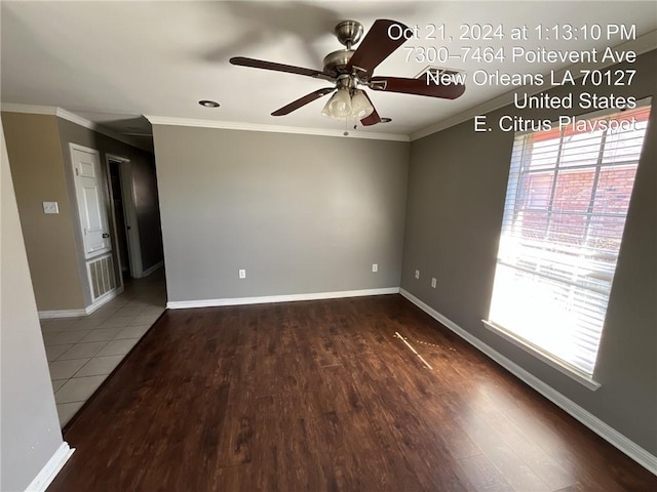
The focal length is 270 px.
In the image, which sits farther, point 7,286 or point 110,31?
point 110,31

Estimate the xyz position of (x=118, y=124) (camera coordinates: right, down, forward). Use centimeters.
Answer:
(-259, -150, 336)

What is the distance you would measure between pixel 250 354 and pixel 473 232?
245 centimetres

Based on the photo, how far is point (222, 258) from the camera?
3.51 meters

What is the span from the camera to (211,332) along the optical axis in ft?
9.55

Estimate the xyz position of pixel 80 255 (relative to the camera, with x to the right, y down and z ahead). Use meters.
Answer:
(-2.85, 0.11, 3.13)

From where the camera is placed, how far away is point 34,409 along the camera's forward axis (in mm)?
1322

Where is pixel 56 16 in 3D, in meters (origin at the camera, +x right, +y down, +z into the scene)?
(-1.33, -1.12, 1.33)

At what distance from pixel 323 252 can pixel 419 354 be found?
1.81 metres

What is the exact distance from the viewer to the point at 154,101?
254 cm

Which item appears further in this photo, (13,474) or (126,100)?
(126,100)

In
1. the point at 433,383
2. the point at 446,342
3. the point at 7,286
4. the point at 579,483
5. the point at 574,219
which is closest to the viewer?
the point at 7,286

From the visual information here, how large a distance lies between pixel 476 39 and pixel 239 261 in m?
3.17

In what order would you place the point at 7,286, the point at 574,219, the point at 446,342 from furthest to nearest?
1. the point at 446,342
2. the point at 574,219
3. the point at 7,286

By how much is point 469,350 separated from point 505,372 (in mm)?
369

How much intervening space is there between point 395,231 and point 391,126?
144 centimetres

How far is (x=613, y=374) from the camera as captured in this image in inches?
65.1

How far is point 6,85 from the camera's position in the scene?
84.9 inches

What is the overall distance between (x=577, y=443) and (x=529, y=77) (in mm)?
2439

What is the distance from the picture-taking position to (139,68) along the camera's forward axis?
1.87 meters

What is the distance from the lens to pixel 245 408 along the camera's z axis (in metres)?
1.89

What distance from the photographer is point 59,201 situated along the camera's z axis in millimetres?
2932

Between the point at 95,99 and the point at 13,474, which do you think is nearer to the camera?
the point at 13,474
